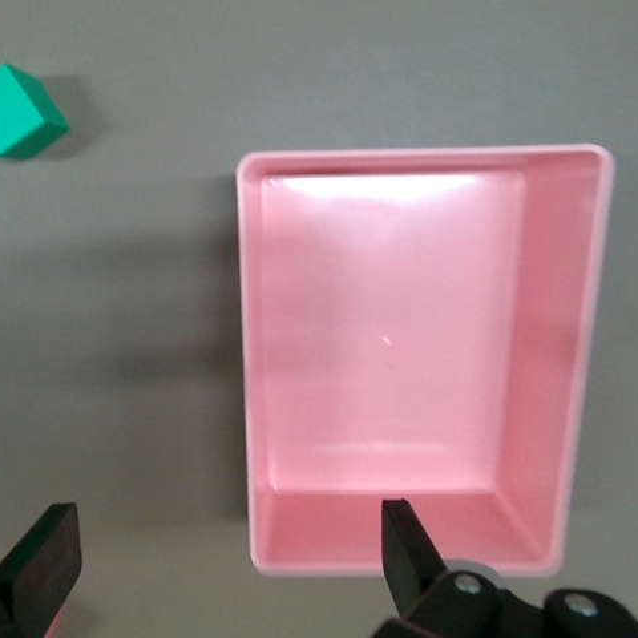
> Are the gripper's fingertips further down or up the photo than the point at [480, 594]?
The gripper's fingertips are further up in the photo.
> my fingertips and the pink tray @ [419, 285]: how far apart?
Estimated at 33.4 cm.
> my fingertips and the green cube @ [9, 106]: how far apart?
Estimated at 35.5 cm.
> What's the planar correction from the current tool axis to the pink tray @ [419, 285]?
The in-plane displacement from the gripper axis to the pink tray @ [419, 285] amounts to 14.9 cm to the right and 5.8 cm up.
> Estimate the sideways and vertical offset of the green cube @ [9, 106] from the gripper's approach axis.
Go 17.7 cm to the left and 19.3 cm up.
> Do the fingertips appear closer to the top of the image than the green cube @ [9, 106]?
No.
